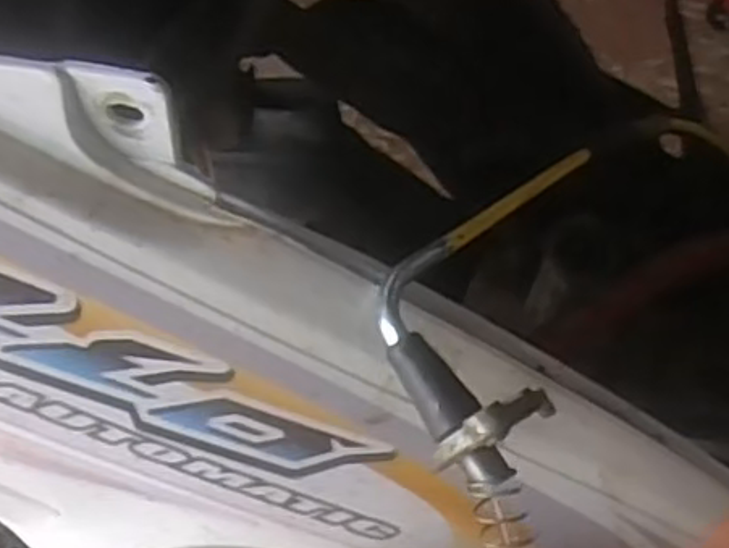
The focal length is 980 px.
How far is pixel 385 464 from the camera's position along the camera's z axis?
25.1 centimetres

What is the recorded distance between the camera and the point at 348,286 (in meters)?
0.24

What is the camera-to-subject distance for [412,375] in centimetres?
22.7

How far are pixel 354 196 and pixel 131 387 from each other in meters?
0.37

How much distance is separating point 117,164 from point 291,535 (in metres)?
0.11

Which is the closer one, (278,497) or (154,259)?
(154,259)

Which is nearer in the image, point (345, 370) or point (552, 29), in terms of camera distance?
point (345, 370)

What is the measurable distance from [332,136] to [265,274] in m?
0.36

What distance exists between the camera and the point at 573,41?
46.0 centimetres

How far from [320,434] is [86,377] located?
5.8cm

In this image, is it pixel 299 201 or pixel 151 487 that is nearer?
pixel 151 487

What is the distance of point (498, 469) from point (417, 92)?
0.977 feet

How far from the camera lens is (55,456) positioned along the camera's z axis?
25.0cm

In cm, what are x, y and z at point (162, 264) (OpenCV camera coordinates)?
(-4.7, -0.2, 23.1)

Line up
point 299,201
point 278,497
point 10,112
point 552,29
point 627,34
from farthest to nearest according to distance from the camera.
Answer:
1. point 627,34
2. point 299,201
3. point 552,29
4. point 278,497
5. point 10,112

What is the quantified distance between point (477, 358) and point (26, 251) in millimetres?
111

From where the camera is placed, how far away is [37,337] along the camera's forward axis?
0.763 ft

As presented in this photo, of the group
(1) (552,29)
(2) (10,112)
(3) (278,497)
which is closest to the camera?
(2) (10,112)

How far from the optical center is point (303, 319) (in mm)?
238

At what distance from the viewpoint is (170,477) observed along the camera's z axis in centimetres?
25.1

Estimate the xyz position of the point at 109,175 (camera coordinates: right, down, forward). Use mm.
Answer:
(-59, -23, 233)

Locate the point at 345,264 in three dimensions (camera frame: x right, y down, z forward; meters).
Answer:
(-0.005, -0.002, 0.243)

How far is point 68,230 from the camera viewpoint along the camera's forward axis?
0.741 ft
